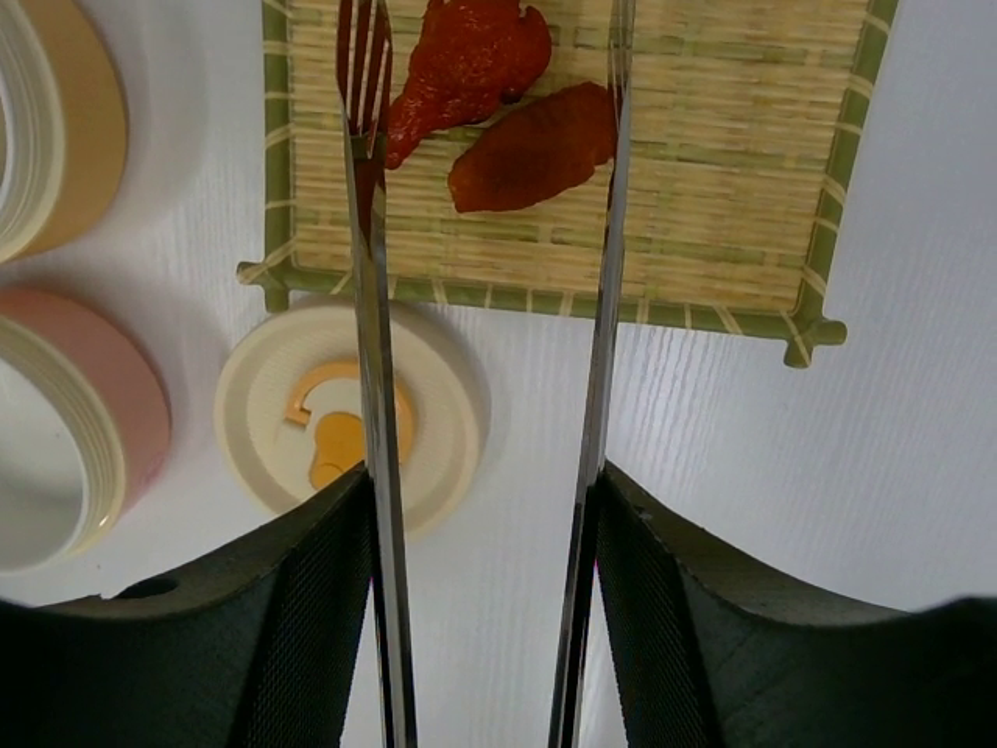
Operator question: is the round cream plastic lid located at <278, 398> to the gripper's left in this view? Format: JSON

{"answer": true}

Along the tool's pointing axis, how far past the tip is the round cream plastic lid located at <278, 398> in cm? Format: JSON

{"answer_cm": 8.1}

